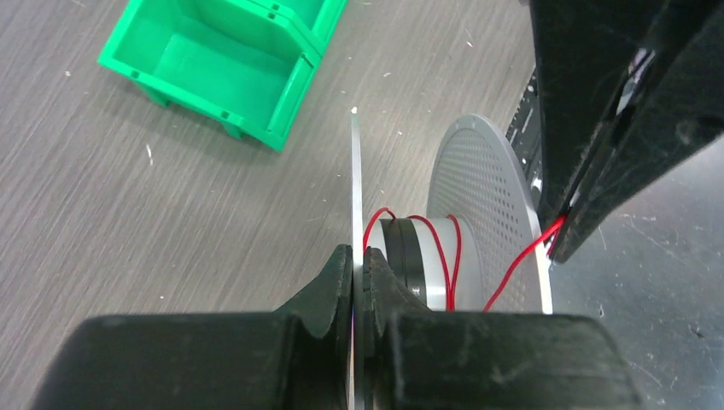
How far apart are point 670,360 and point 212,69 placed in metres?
0.71

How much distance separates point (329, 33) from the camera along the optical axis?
0.42 meters

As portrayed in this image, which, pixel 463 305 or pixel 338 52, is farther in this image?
pixel 338 52

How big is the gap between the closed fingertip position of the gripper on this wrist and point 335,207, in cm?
29.6

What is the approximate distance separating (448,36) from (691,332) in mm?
535

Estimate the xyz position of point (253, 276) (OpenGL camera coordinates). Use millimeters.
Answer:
(-124, -79, -421)

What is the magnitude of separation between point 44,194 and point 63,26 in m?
0.19

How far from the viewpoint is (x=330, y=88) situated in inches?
17.81

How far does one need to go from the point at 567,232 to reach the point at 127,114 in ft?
1.48

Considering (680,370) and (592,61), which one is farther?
(680,370)

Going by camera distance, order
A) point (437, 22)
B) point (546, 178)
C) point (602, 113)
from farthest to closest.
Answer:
1. point (437, 22)
2. point (546, 178)
3. point (602, 113)

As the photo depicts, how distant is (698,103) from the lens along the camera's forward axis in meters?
0.07

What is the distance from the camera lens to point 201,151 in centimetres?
42.0

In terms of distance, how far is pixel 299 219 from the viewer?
0.43m

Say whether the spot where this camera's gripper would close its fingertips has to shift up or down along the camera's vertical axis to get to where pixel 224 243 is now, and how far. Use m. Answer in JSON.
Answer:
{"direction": "down", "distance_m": 0.024}

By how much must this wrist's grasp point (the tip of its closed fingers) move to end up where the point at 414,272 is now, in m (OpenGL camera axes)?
(0.027, -0.013, -0.026)

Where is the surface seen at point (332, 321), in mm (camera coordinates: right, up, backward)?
(-6, -22, -72)

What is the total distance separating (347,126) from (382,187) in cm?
8.5

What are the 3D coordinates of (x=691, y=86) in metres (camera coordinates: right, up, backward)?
(0.063, 0.023, -0.070)

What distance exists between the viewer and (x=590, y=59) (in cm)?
7.5

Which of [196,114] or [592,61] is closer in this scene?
[592,61]

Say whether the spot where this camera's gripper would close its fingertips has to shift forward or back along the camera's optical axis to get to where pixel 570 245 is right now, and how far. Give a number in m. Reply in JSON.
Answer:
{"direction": "back", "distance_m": 0.018}

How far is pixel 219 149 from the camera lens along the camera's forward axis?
42.4 cm

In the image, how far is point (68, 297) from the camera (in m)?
0.39

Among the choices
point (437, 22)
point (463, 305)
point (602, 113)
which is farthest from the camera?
point (437, 22)

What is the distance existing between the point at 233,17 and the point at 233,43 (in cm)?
5.0

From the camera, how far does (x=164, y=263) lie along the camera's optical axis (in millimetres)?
405
